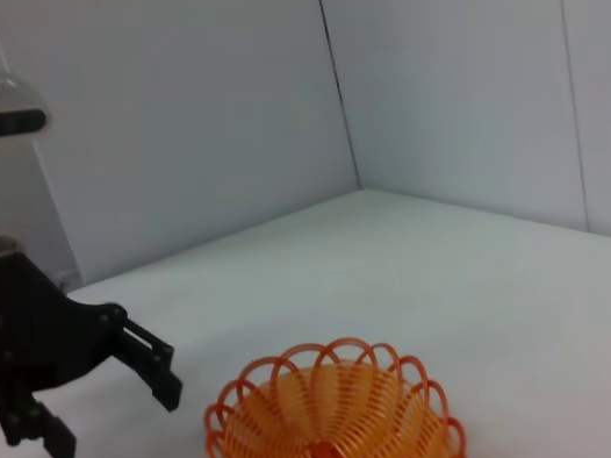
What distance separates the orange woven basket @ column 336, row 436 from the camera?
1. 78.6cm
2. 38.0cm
2. 38.0cm
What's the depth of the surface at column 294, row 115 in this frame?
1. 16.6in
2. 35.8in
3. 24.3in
2. 35.8in
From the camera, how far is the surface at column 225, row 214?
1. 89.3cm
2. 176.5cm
1. 89.3cm
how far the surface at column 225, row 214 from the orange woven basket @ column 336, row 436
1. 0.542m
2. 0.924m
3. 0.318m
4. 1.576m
1. 0.542m
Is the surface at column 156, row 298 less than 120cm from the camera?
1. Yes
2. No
1. Yes
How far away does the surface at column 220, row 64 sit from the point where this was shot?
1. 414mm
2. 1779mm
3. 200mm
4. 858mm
4. 858mm
